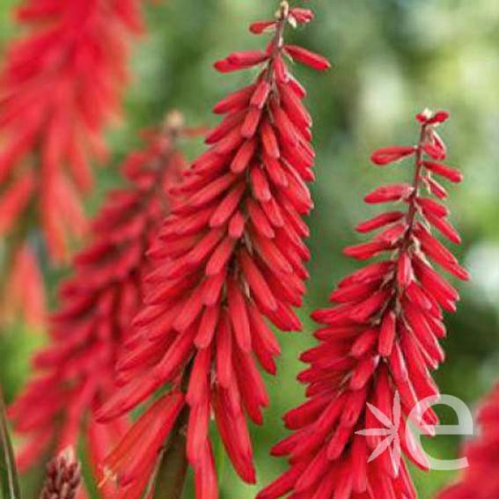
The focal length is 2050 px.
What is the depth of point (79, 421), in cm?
83.8
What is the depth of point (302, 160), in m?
0.67
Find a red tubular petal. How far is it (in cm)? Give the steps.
Pixel: (389, 194)
Opposite edges: (364, 199), (413, 188)
Size in pixels = sqrt((413 - 364)^2 + (199 - 188)^2) = 50 px
Physical size ≈ 1.6 cm
Depth = focal length * physical size / size in pixels = 2050 * 1.6 / 50 = 65.6 cm
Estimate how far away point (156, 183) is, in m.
0.86
